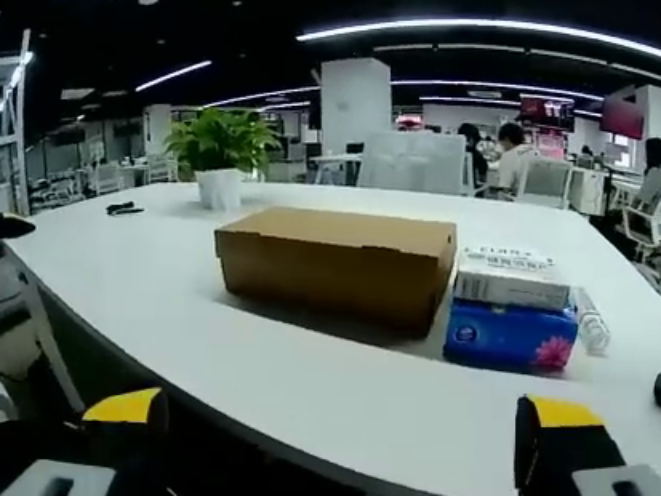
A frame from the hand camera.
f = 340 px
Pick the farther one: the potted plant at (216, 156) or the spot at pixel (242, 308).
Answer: The potted plant at (216, 156).
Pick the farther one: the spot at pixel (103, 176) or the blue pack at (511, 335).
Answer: The spot at pixel (103, 176).
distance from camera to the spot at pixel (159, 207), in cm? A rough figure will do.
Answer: Approximately 112 centimeters.
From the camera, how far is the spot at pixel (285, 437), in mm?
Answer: Approximately 225 millimeters.
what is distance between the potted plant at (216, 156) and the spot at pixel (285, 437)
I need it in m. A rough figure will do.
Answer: Approximately 0.92 meters.
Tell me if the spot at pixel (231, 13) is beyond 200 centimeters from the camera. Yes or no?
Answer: Yes.
